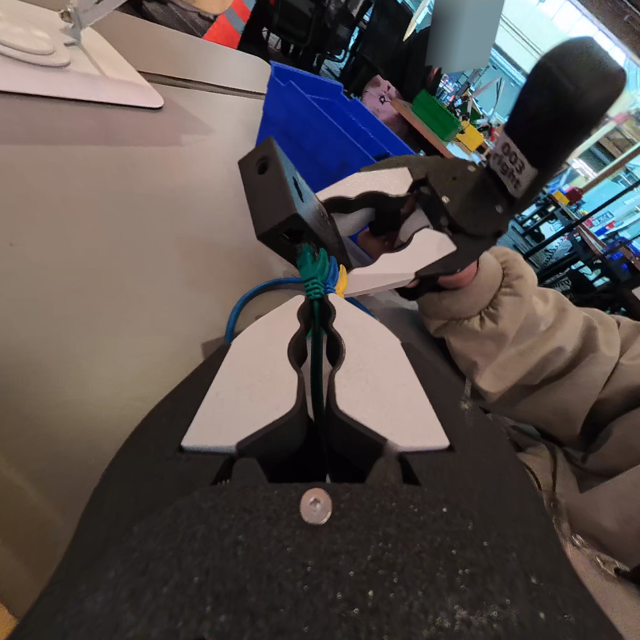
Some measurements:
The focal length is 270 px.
A straight line from the surface at (x=471, y=309) to the switch at (x=287, y=201) would be 9.7 inches long.
Between the blue bin at (x=312, y=114) and the switch at (x=287, y=201), the lens is nearest to the switch.
Looking through the camera, the surface at (x=21, y=180) is about 7.9 inches away.
From the viewpoint of this photo, the surface at (x=122, y=109) is 11.8 inches away.
The surface at (x=27, y=524) is at a depth of 4.7 inches.
